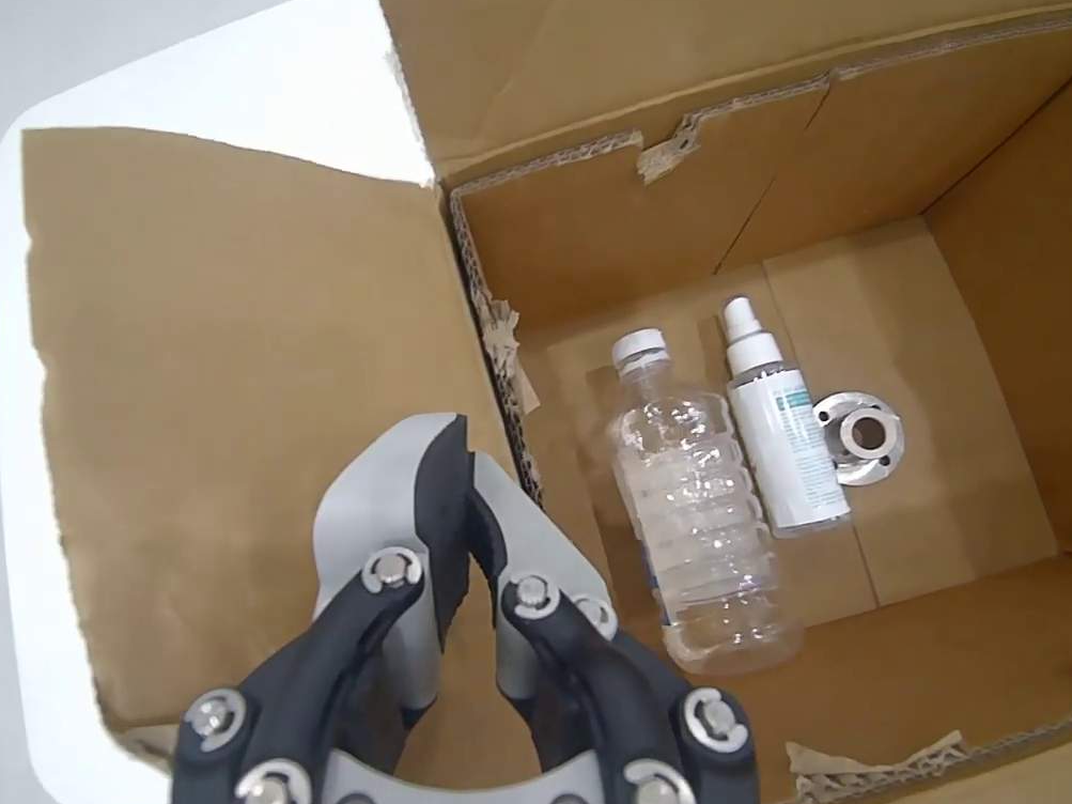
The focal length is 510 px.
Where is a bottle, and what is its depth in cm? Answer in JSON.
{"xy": [680, 460], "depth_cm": 27.5}
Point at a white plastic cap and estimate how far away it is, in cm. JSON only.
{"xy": [637, 342], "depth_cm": 28.4}
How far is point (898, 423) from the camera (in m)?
0.284
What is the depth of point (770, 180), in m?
0.236
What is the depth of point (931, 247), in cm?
30.8
